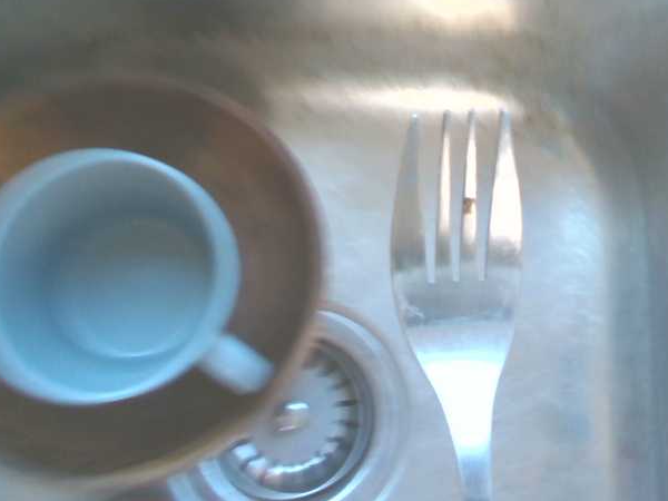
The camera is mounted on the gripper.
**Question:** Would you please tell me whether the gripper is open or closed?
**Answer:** No gripper is visible, so I can't tell.

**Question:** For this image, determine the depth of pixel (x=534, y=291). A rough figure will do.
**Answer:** ~15 inches.

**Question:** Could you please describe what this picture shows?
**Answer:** The picture shows a metal sink seen from above, with a pale blue cup resting in a brown bowl or dish that partly covers the drain strainer, and a silver fork lying to the right.

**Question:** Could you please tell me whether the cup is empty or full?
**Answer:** The cup looks empty.

